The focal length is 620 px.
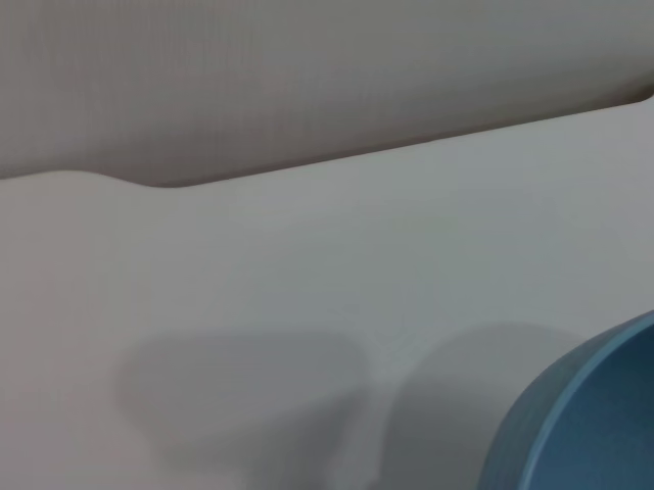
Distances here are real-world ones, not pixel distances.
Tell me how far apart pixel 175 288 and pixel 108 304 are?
0.100 feet

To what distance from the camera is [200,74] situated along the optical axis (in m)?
0.311

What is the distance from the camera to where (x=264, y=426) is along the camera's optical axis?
10.38 inches

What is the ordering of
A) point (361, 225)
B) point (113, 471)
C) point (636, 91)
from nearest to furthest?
point (113, 471), point (361, 225), point (636, 91)

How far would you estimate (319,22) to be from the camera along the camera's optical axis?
30.9 cm

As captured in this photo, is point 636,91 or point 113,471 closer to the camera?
point 113,471

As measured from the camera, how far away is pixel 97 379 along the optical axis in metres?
0.267

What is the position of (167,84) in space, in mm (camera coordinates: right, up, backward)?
(-76, 81, -309)

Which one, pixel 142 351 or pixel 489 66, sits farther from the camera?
pixel 489 66

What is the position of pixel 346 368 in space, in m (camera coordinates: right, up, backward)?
(0.012, -0.055, -0.284)

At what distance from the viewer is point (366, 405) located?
274 millimetres

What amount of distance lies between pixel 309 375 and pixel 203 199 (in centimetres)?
11.3

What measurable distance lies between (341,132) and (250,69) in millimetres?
84

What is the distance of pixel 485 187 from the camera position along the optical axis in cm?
35.9

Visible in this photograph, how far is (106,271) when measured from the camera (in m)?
0.300

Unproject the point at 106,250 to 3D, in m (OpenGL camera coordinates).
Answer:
(-0.104, -0.001, -0.306)

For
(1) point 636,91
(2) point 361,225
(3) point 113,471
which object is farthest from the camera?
(1) point 636,91

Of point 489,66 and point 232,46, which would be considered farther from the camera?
point 489,66

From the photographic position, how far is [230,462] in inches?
9.94

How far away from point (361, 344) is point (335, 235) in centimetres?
6.4

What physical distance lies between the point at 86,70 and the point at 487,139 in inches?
9.07

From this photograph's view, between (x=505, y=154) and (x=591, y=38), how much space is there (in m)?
0.094

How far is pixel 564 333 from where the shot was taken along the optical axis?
305 mm
